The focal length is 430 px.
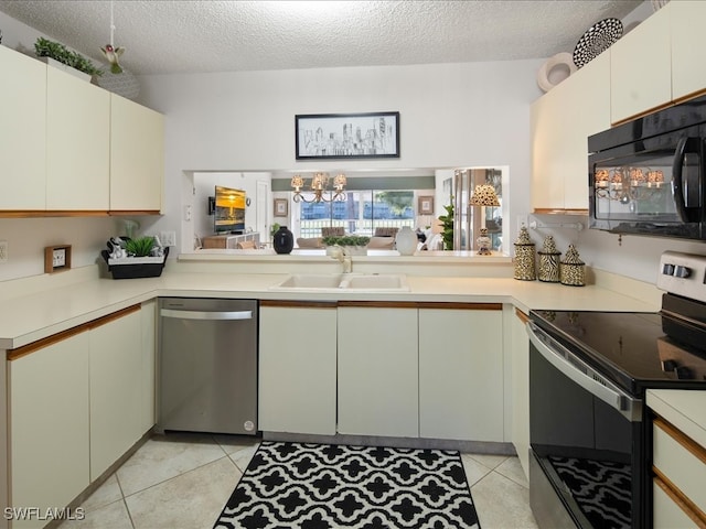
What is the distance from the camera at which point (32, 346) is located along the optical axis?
1500mm

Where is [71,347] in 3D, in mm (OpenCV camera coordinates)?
(-1107, 327, 1687)

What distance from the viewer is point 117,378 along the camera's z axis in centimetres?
200

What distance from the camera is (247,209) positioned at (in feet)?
24.2

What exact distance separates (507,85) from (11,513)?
3.12 meters

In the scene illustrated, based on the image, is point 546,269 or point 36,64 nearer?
point 36,64

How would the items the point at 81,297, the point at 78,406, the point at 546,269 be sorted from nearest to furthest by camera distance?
the point at 78,406, the point at 81,297, the point at 546,269

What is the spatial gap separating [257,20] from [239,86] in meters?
0.76

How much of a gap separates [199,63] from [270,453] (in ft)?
7.77

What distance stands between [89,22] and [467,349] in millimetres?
2533

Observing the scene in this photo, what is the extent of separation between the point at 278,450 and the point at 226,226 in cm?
428

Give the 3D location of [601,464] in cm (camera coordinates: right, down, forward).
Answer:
(67, 54, 116)

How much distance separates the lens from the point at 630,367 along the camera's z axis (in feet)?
3.50

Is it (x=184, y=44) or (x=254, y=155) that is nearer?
(x=184, y=44)

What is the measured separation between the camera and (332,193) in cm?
966

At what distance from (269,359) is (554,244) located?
175 cm

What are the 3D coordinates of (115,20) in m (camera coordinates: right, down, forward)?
(-1.19, -1.22, 2.15)

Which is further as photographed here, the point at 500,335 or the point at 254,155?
the point at 254,155

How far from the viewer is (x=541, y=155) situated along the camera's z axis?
8.11ft

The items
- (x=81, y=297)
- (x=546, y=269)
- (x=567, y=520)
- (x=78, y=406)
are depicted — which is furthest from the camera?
(x=546, y=269)

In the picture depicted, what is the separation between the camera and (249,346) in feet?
7.44

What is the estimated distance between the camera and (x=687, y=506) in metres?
0.86

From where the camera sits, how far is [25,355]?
4.80 ft
